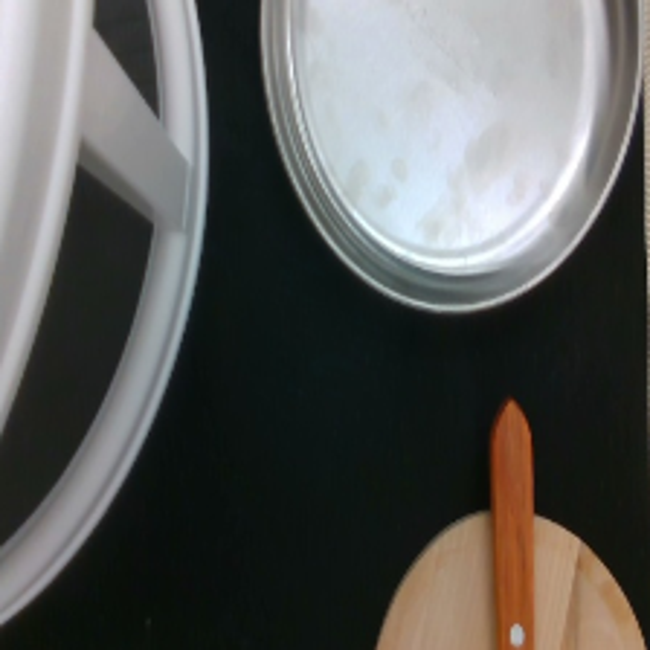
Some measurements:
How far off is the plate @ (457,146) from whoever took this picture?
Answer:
32.2cm.
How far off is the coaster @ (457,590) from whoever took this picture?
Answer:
31.3cm.
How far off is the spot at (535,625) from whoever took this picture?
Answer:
31.2cm.
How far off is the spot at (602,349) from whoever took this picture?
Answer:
32.0cm.
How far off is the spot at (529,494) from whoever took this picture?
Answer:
30.5cm.
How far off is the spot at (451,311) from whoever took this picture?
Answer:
31.2cm.
